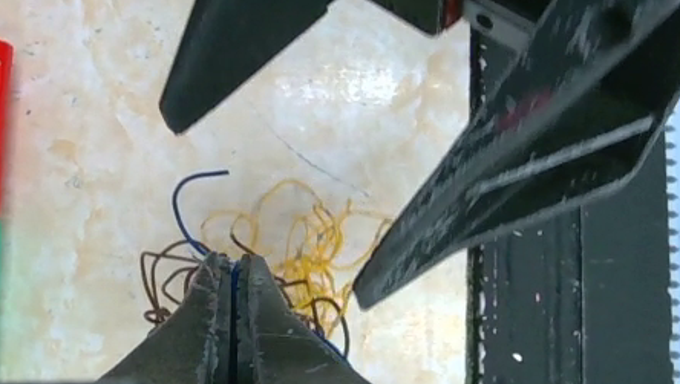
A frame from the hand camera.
What's the spatial distance between the surface at <593, 311> and the surface at <481, 124> in centimetres? 33.7 centimeters
State how much farther from the camera the surface at <573, 185> is than the surface at <481, 124>. (Unit: centimetres) 3.5 centimeters
i need the depth for the surface at <498, 346>
(Unit: centimetres) 44.1 centimeters
Find the distance between the surface at <39, 326> and the camera. (Unit: centimetres) 42.6 centimeters
Which has more distance from the camera: the surface at <446, 182> or the surface at <593, 311>? The surface at <593, 311>
For this image, is the surface at <633, 312> less than 30 centimeters away from the camera? Yes or no? No
how far away is the surface at <573, 185> from the surface at <446, 182>
(Unit: centimetres) 4.7 centimeters
